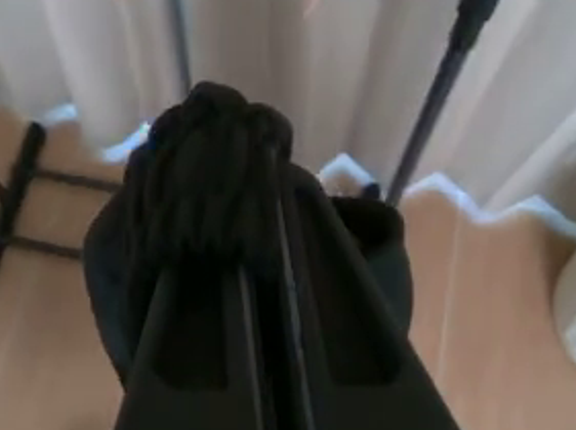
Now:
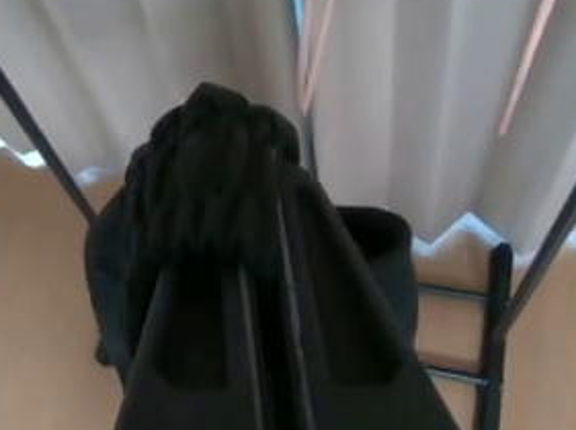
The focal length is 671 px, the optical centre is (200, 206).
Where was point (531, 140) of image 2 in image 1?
[396, 79]
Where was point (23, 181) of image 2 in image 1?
out of view
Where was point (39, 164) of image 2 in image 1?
out of view
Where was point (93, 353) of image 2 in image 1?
out of view
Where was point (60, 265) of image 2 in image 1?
out of view
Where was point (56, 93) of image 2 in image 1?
out of view
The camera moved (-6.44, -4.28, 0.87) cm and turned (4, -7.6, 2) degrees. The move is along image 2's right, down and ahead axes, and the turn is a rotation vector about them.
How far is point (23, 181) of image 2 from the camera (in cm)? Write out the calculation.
Match in image 1: out of view, so can't triangulate
Depth by eye ≈ 174.2 cm
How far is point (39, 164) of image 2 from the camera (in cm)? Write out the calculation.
Match in image 1: out of view, so can't triangulate
Depth by eye ≈ 175.0 cm
